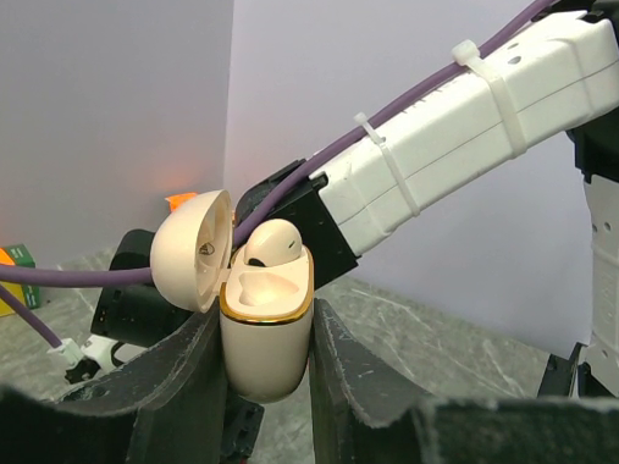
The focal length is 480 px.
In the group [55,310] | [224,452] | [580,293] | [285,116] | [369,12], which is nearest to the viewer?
[224,452]

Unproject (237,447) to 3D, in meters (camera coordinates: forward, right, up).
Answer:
(0.346, -0.054, -0.160)

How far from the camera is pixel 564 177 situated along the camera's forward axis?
67.4cm

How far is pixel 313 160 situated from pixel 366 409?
0.756 feet

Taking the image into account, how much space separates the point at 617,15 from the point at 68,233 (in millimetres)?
765

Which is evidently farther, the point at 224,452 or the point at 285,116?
the point at 285,116

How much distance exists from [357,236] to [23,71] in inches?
23.17

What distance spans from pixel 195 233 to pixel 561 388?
668mm

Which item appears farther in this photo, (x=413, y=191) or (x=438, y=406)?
(x=413, y=191)

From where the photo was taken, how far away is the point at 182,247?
0.352 ft

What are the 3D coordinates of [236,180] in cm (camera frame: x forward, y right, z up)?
(100.1, -15.4, 10.8)

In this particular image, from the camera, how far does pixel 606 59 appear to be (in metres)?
0.259

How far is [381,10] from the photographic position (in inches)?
29.47

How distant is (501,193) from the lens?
2.381 feet

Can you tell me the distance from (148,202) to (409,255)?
1.591ft

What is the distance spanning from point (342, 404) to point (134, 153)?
32.67 inches

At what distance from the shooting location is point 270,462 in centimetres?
45.6

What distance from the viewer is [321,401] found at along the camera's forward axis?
93 millimetres

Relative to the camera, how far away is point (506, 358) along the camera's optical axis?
2.210ft

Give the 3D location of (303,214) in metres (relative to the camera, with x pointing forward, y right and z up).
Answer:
(0.267, -0.004, 0.010)

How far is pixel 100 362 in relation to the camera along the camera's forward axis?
13.55 inches

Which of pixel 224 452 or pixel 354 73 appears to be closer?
pixel 224 452

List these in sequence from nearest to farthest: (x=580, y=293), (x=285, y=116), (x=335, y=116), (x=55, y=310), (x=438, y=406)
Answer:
1. (x=438, y=406)
2. (x=55, y=310)
3. (x=580, y=293)
4. (x=335, y=116)
5. (x=285, y=116)
